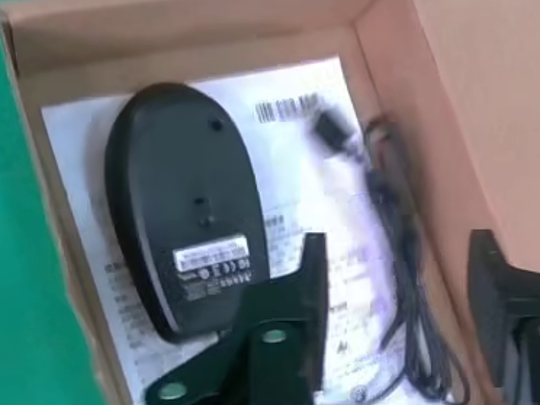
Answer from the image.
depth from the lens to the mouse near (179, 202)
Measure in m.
Roughly 0.252 m.
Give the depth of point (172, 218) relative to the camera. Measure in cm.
It's about 25.0 cm away.
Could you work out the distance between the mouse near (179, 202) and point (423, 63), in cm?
Just about 12.9 cm.
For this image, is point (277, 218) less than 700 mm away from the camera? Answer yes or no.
Yes
